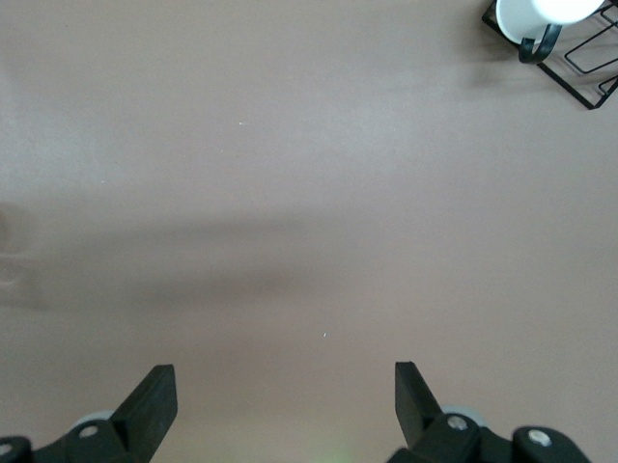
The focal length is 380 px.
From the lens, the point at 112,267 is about 614 millimetres away.
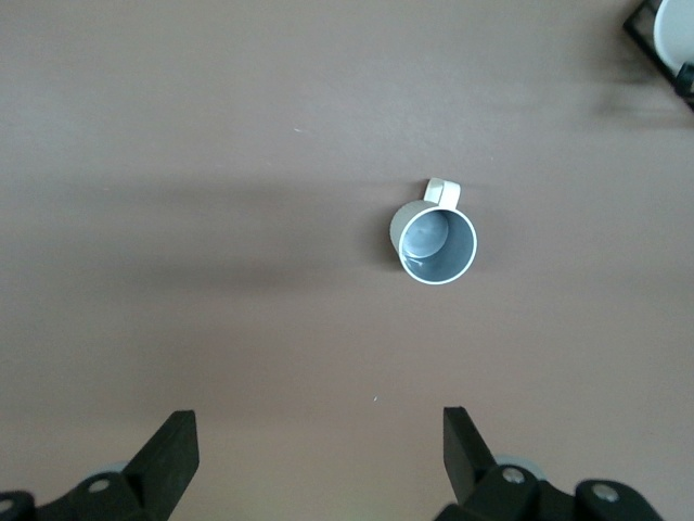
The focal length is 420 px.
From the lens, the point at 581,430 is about 609 millimetres away.
